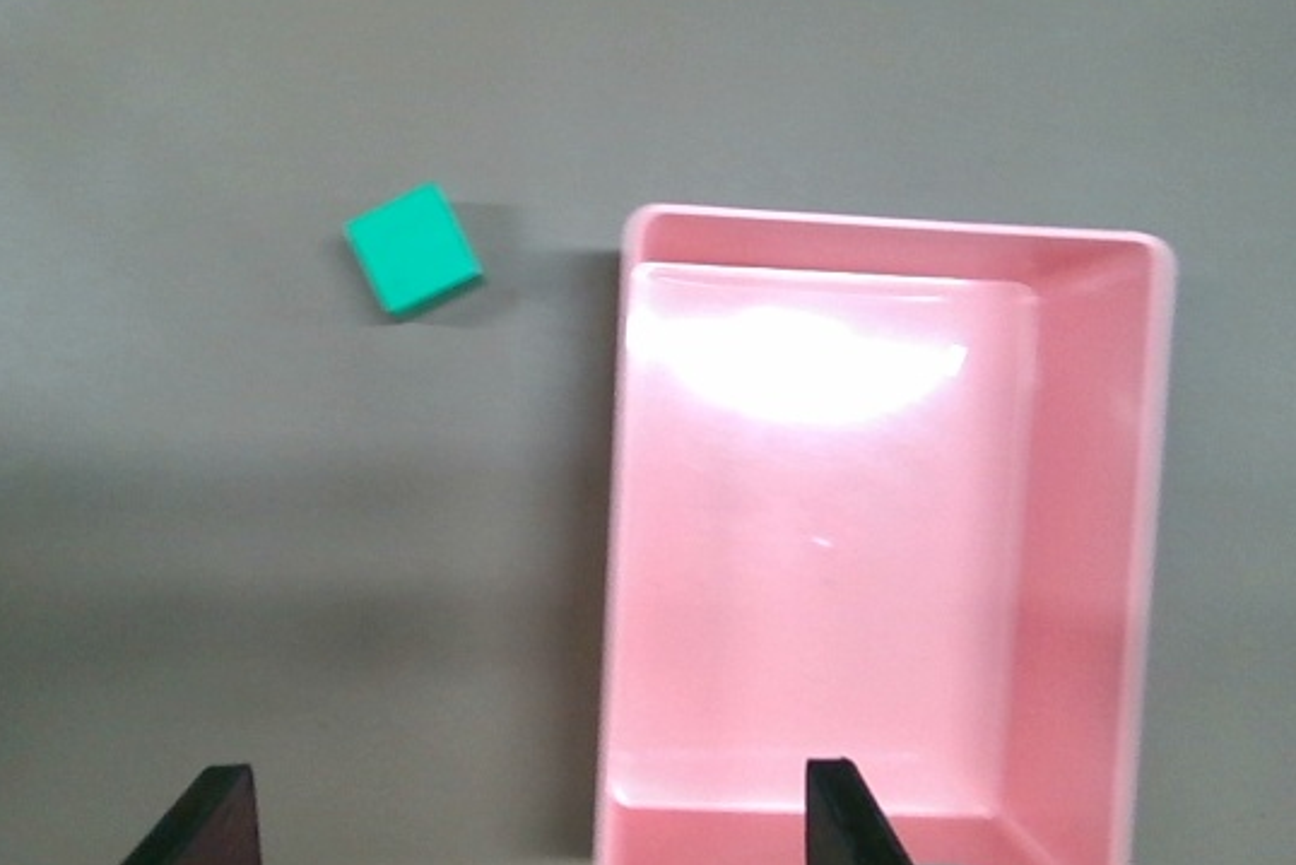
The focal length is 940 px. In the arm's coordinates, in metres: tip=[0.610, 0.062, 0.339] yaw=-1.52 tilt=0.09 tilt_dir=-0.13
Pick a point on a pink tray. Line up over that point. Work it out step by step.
Pink tray: at (890, 425)
Going straight down, the gripper lands at: (558, 526)
Error right in the image ≈ 0.182 m
Error up in the image ≈ 0.052 m
Image right, in the arm's axes = (cos(yaw), sin(yaw)) = (cos(-1.52), sin(-1.52)) = (0.051, -0.999)
Image up, in the arm's axes = (-sin(yaw), cos(yaw)) = (0.999, 0.051)
Move = error right * image right + error up * image up = 0.182 * (0.051, -0.999) + 0.052 * (0.999, 0.051) = (0.061, -0.179) m
New position = tip + move = (0.610, 0.062) + (0.061, -0.179) = (0.671, -0.117) m
Distance to move = sqrt(0.061^2 + (-0.179)^2) = 0.189 m
Lined up to begin with (within 0.02 m)? 0.189 >= 0.02, so no
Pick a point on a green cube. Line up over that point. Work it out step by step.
Green cube: at (413, 251)
Going straight down, the gripper lands at: (558, 526)
Error right in the image ≈ -0.066 m
Error up in the image ≈ 0.139 m
Image right, in the arm's axes = (cos(yaw), sin(yaw)) = (cos(-1.52), sin(-1.52)) = (0.051, -0.999)
Image up, in the arm's axes = (-sin(yaw), cos(yaw)) = (0.999, 0.051)
Move = error right * image right + error up * image up = -0.066 * (0.051, -0.999) + 0.139 * (0.999, 0.051) = (0.135, 0.073) m
New position = tip + move = (0.610, 0.062) + (0.135, 0.073) = (0.745, 0.135) m
Distance to move = sqrt(0.135^2 + 0.073^2) = 0.153 m
Lined up to begin with (within 0.02 m)? 0.153 >= 0.02, so no
